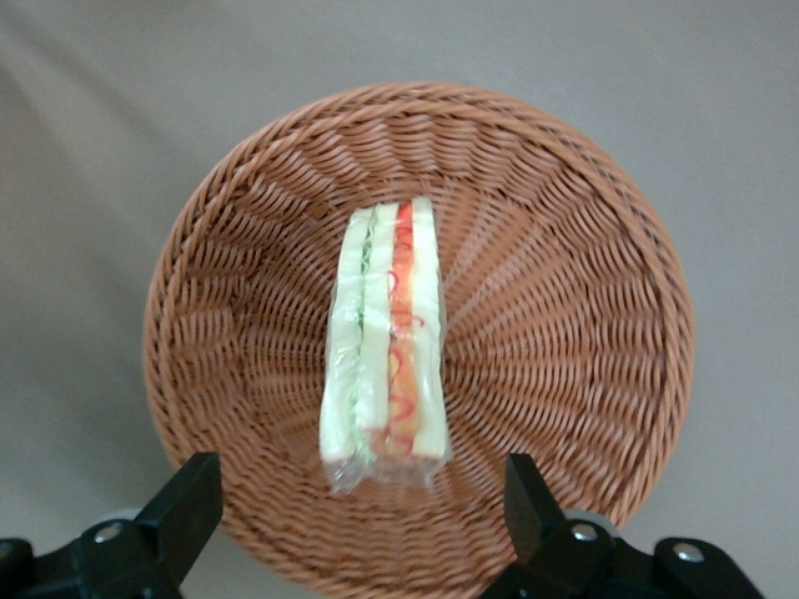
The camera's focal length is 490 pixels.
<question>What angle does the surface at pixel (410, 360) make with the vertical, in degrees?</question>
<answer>39°</answer>
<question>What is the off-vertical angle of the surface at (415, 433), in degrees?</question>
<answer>60°</answer>
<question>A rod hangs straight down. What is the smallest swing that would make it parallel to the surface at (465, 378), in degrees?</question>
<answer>85°</answer>
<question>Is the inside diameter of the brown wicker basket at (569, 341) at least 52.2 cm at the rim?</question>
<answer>nope</answer>
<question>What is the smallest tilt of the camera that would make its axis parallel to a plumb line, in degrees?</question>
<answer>11°</answer>
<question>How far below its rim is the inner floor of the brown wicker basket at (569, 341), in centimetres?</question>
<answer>4.4 cm</answer>
